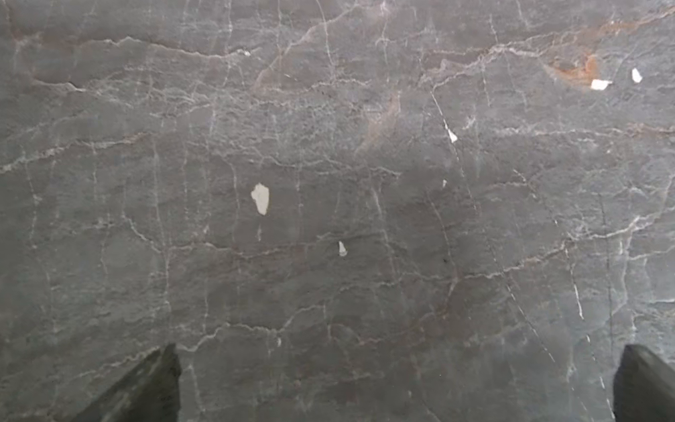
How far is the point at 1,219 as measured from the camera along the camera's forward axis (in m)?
0.179

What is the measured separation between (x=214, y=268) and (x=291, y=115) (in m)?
0.056

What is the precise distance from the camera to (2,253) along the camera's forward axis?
0.576ft

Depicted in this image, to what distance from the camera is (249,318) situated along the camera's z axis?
6.12 inches

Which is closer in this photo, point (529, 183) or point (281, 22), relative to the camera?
point (529, 183)

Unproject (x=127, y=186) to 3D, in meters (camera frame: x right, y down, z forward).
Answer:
(-0.074, -0.010, 0.173)

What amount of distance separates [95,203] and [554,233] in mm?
159

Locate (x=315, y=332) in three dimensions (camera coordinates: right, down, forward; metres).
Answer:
(-0.006, 0.034, 0.151)

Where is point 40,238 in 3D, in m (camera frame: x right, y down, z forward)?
(-0.101, 0.007, 0.175)

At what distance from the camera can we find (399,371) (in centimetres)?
14.4

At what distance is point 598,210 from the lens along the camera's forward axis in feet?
0.463

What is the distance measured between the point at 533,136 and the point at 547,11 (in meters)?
0.051

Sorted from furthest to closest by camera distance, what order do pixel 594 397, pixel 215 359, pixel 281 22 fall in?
pixel 281 22 → pixel 215 359 → pixel 594 397

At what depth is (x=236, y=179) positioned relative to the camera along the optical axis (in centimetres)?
16.6

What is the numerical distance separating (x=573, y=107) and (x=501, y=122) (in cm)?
2.7

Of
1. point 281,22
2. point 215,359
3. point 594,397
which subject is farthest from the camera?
point 281,22

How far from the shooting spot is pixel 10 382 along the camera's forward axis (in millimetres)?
164

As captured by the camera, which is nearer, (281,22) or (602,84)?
(602,84)

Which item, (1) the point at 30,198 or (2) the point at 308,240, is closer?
(2) the point at 308,240

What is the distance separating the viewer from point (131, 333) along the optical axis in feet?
0.528

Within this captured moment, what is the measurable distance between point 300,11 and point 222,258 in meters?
0.094

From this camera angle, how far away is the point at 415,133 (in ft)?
0.518

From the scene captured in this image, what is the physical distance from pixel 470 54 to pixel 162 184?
0.398ft
